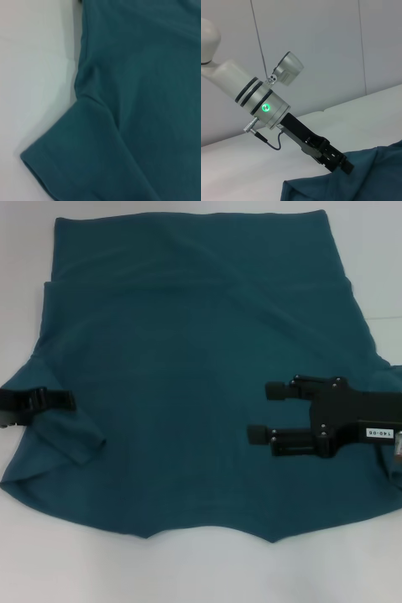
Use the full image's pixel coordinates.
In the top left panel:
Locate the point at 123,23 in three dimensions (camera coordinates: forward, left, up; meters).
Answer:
(0.357, -0.031, 0.107)

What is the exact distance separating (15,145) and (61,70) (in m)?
0.10

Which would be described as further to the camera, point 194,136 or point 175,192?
point 194,136

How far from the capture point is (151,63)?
1.129 ft

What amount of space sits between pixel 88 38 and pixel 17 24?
0.08 meters

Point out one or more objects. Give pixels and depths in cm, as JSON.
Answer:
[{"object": "sleeve cuff", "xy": [41, 168], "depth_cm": 20.1}]

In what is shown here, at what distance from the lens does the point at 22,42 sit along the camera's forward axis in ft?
0.88

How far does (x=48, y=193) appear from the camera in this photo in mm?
196

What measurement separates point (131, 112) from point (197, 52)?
0.20 m

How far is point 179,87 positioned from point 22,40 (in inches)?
8.11

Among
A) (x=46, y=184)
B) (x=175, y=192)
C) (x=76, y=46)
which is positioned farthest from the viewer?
(x=76, y=46)

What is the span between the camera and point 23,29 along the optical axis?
279 millimetres

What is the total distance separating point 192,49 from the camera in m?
0.41

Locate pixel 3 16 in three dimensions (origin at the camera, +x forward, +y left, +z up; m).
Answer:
(0.276, 0.106, 0.092)

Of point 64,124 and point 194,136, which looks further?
point 194,136

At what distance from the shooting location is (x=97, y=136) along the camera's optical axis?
23.3cm

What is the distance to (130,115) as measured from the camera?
0.27 meters

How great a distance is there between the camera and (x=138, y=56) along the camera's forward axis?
13.28 inches
